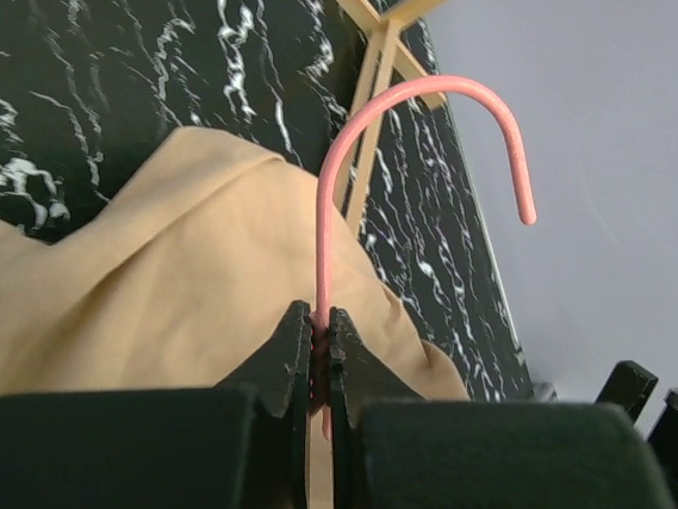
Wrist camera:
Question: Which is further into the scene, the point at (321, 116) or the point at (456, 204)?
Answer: The point at (456, 204).

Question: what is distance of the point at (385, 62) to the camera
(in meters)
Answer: 0.523 metres.

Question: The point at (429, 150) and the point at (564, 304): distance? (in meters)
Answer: 0.342 metres.

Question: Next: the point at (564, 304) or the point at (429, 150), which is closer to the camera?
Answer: The point at (429, 150).

